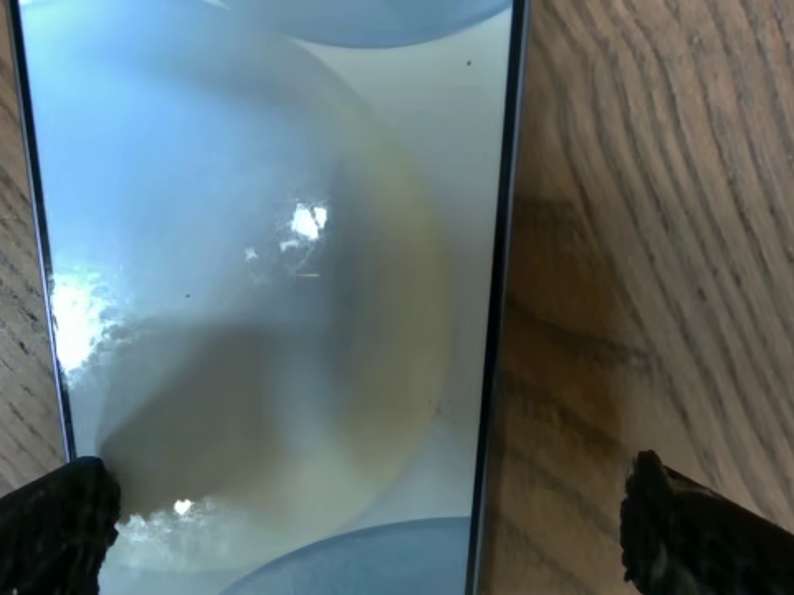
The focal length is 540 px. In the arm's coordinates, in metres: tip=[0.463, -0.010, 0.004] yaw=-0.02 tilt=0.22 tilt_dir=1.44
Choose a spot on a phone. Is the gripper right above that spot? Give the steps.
Phone: pixel (270, 138)
Spot straight below the gripper: (371, 457)
Error right in the picture ≈ -0.016 m
Error up in the picture ≈ 0.060 m
Picture right, in the arm's axes = (cos(yaw), sin(yaw)) = (cos(-0.02), sin(-0.02)) = (1.000, -0.020)
Picture up, in the arm's axes = (-sin(yaw), cos(yaw)) = (0.020, 1.000)
Move = error right · picture right + error up · picture up = -0.016 · (1.000, -0.020) + 0.060 · (0.020, 1.000) = (-0.015, 0.060) m
New position = tip + move = (0.463, -0.010) + (-0.015, 0.060) = (0.448, 0.050) m
Length of the move = √((-0.015)² + 0.060²) = 0.062 m
Lined up (within 0.02 m)? 0.062 ≥ 0.02, so no
